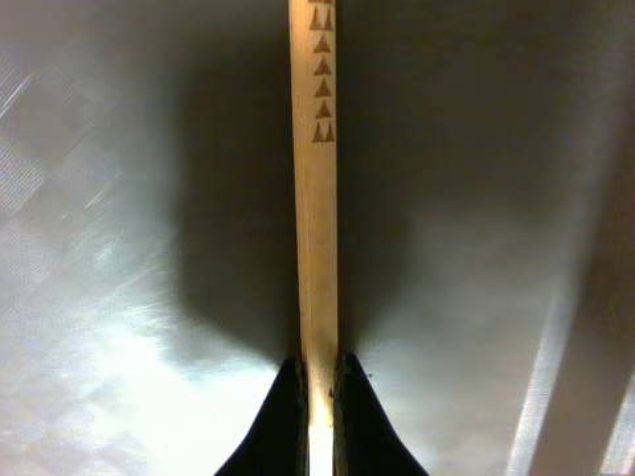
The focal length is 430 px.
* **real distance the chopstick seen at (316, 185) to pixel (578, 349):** 76 millimeters.
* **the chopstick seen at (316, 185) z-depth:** 85 millimeters.
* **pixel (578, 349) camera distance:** 104 millimeters.
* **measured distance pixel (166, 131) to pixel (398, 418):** 87 millimeters.
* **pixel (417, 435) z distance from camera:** 111 millimeters.
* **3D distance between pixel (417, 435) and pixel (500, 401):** 23 millimeters.
